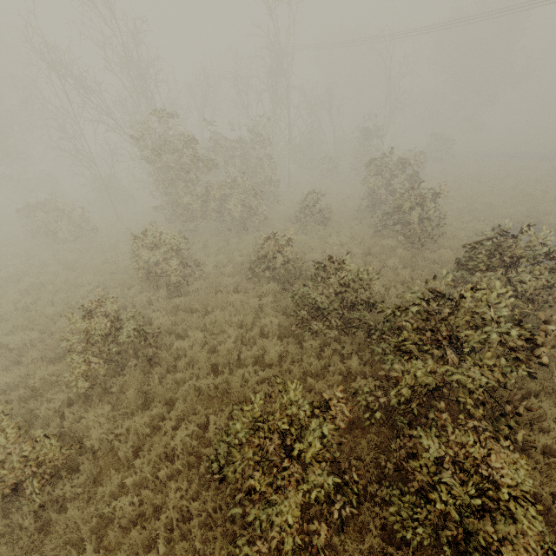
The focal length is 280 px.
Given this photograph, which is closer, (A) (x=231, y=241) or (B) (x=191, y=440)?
(B) (x=191, y=440)

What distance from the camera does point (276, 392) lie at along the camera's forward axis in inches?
189

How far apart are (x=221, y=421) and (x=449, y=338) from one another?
472 cm

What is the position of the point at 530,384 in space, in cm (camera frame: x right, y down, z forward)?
(543, 229, 598)

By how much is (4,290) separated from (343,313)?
13.7 meters

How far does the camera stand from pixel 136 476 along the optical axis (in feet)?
16.7

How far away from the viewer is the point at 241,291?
10.8 metres

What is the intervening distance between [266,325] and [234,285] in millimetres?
2494

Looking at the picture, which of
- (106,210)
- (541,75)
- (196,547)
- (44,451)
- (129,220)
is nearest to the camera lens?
(196,547)

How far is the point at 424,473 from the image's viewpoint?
11.5ft

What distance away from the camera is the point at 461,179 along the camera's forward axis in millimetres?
22406

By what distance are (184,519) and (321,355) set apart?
4501mm

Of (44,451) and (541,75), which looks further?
(541,75)

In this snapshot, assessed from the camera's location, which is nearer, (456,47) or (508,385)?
(508,385)

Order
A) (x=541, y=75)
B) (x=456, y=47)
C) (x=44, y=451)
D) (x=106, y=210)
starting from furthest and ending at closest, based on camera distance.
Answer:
(x=541, y=75), (x=456, y=47), (x=106, y=210), (x=44, y=451)

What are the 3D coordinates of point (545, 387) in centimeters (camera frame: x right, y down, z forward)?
(609, 250, 634)

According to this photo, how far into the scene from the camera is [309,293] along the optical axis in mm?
7219

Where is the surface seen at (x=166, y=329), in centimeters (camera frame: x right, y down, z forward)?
(-351, 163, 875)

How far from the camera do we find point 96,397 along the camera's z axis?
22.7 feet

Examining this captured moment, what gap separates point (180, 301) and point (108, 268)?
471 cm
